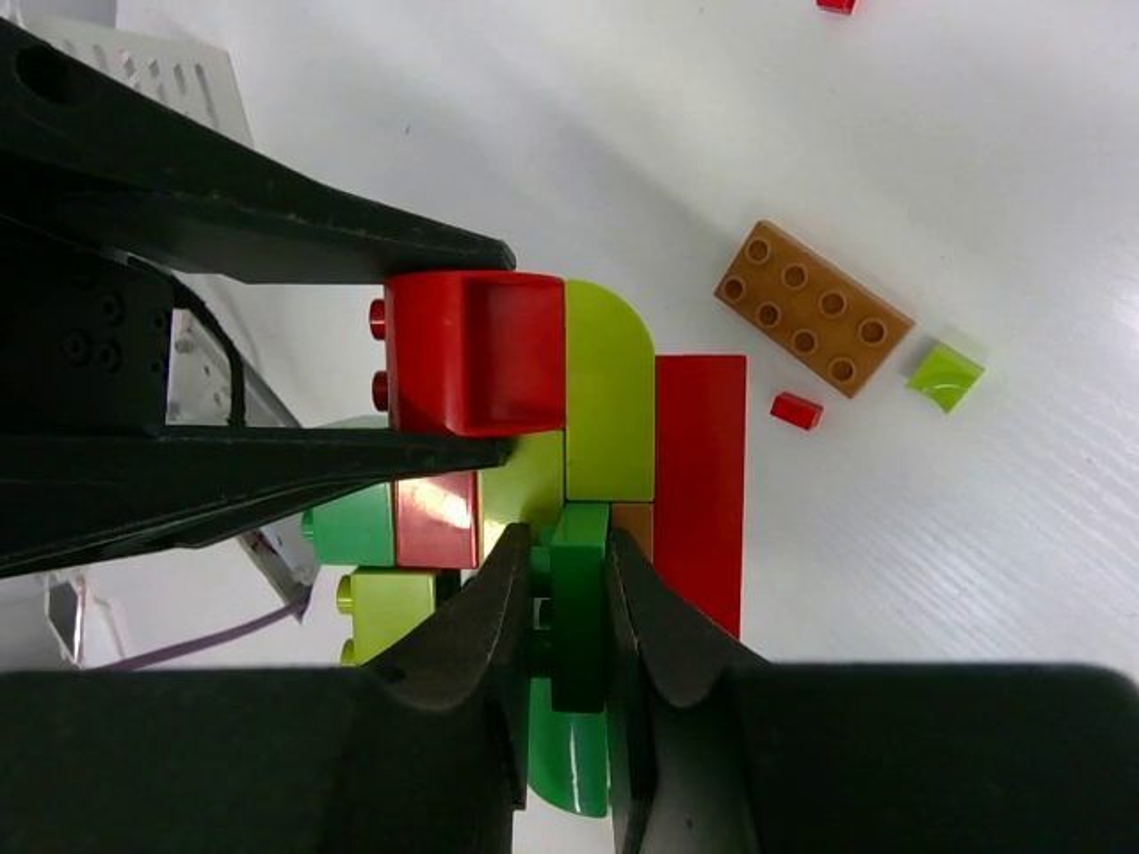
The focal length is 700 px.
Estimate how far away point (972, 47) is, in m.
0.204
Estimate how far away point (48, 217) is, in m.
0.114
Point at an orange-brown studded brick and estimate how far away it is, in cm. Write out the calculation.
Position in the image: (805, 303)
Edge pixels: (735, 258), (883, 360)
Apparent size = sqrt((883 - 735)^2 + (360 - 258)^2) = 180 px
Physical size ≈ 6.3 cm
Depth = focal length * physical size / apparent size = 700 * 6.3 / 180 = 24.5 cm
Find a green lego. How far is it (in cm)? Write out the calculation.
Position in the image: (947, 374)
Edge pixels: (922, 361), (966, 391)
Apparent size = sqrt((966 - 922)^2 + (391 - 361)^2) = 53 px
Physical size ≈ 1.6 cm
Depth = focal length * physical size / apparent size = 700 * 1.6 / 53 = 21.1 cm
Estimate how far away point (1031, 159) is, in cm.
20.2
